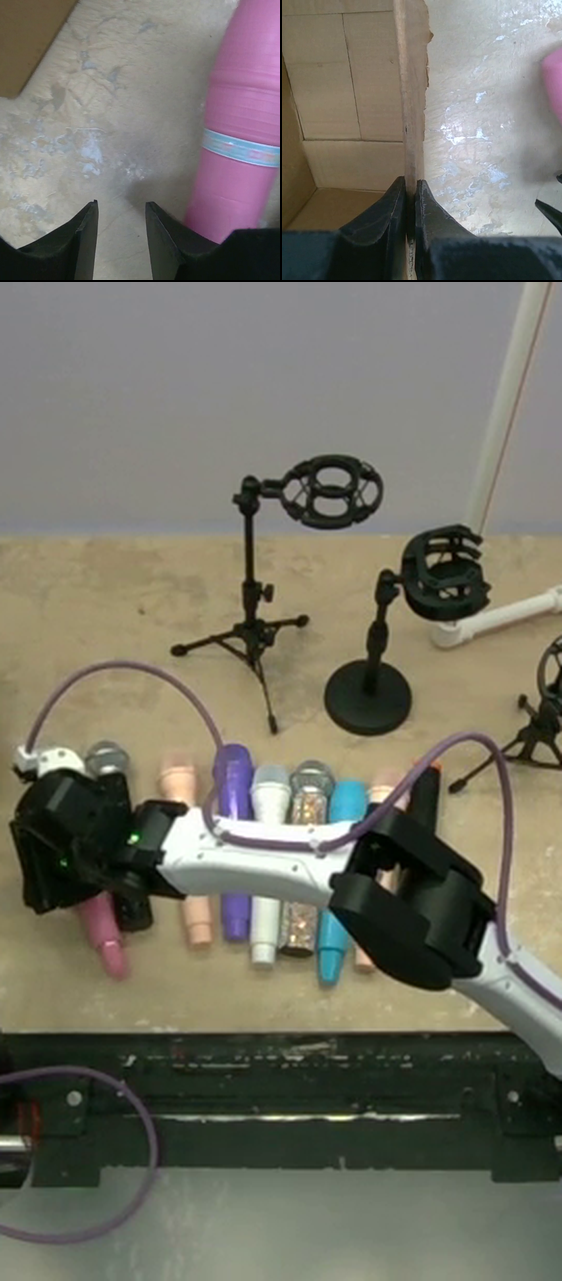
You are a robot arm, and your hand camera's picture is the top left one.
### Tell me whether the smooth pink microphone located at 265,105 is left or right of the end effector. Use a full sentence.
From the hand's current position, the smooth pink microphone located at 265,105 is to the right.

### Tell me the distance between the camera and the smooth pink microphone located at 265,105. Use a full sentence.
The smooth pink microphone located at 265,105 has a depth from the camera of 9.7 cm.

